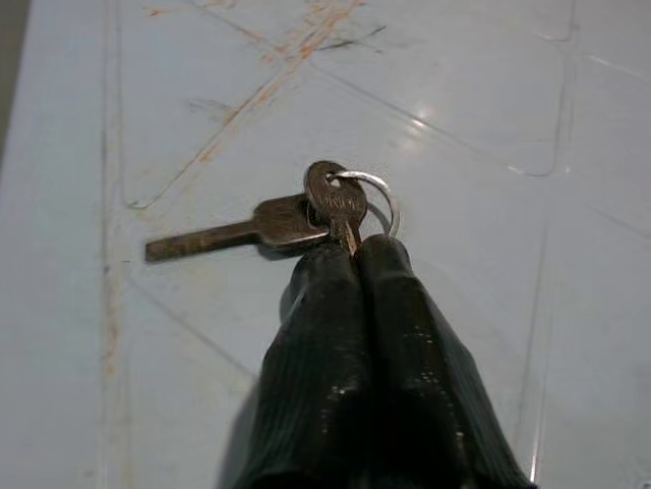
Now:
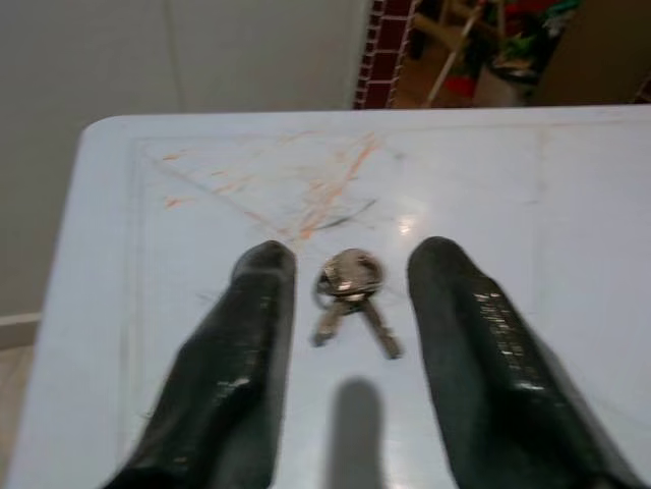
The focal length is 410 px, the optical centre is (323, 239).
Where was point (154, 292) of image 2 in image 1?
[135, 97]
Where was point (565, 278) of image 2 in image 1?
[589, 113]
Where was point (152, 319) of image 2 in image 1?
[134, 121]
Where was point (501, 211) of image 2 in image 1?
[526, 47]
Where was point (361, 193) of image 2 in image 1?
[369, 18]
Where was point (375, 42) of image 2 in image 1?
out of view
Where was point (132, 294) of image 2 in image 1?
[111, 97]
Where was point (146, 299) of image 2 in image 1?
[127, 102]
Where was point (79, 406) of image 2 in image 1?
[58, 195]
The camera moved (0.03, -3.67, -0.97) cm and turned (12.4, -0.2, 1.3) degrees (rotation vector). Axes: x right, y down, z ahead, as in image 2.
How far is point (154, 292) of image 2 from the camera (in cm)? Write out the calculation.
Match in image 1: (135, 97)
Lens distortion: small
With the camera's turn undone = (135, 97) rotated by (-12.4, 0.2, -1.3) degrees = (144, 195)
Parallax in y = 195 - 292 = -97 px
Pixels from centre = 195 - 239 = -44 px
Depth = (focal length · move down - pixels from centre · move ahead) / parallax = (410 · (-3.67) - (-44) · (-0.97)) / (-97) = (-1504.7 - 42.68) / (-97) = -1547.38 / (-97) = 16.0 cm
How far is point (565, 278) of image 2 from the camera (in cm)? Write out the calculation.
Match in image 1: (589, 113)
Lens distortion: small
With the camera's turn undone = (589, 113) rotated by (-12.4, 0.2, -1.3) degrees = (578, 200)
Parallax in y = 200 - 278 = -78 px
Pixels from centre = 200 - 239 = -39 px
Depth = (focal length · move down - pixels from centre · move ahead) / parallax = (410 · (-3.67) - (-39) · (-0.97)) / (-78) = (-1504.7 - 37.83) / (-78) = -1542.53 / (-78) = 19.8 cm
